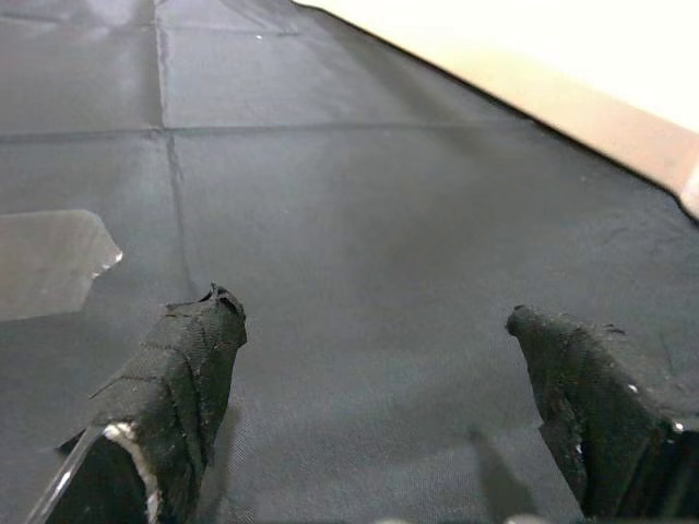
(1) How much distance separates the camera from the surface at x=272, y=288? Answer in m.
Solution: 0.174 m
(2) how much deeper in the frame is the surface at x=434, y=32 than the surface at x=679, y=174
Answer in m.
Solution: 0.127 m
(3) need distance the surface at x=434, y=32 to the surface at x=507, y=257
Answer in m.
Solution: 0.287 m
